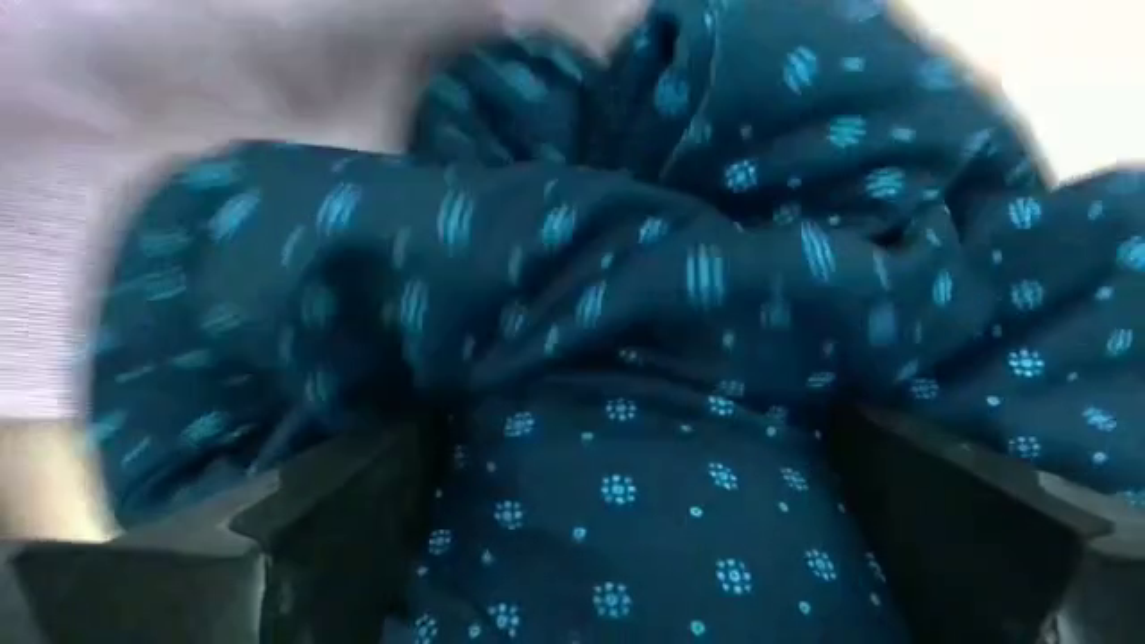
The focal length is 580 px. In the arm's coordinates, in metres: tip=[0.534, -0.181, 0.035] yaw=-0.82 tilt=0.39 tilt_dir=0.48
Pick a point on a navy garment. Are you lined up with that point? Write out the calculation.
Navy garment: at (721, 235)
Going straight down, the gripper lands at: (636, 424)
Gap right in the picture ≈ 0.008 m
Gap up in the picture ≈ 0.032 m
Picture right, in the arm's axes = (cos(yaw), sin(yaw)) = (cos(-0.82), sin(-0.82)) = (0.682, -0.731)
Picture up, in the arm's axes = (-sin(yaw), cos(yaw)) = (0.731, 0.682)
Move = gap right · picture right + gap up · picture up = 0.008 · (0.682, -0.731) + 0.032 · (0.731, 0.682) = (0.029, 0.016) m
Target = tip + move = (0.534, -0.181) + (0.029, 0.016) = (0.563, -0.165) m
Length of the move = √(0.029² + 0.016²) = 0.033 m
Lined up (within 0.02 m)? 0.033 ≥ 0.02, so no
